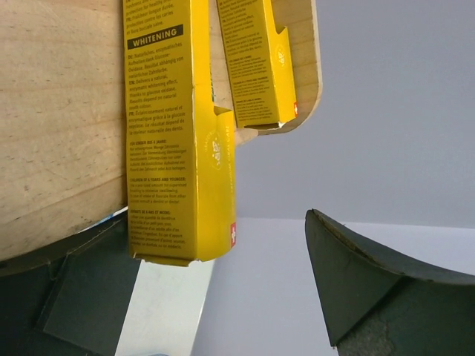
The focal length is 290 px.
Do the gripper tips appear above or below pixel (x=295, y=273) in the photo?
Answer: Above
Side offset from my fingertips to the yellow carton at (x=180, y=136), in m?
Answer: Left 0.015 m
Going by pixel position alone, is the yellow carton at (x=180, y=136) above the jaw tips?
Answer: Yes
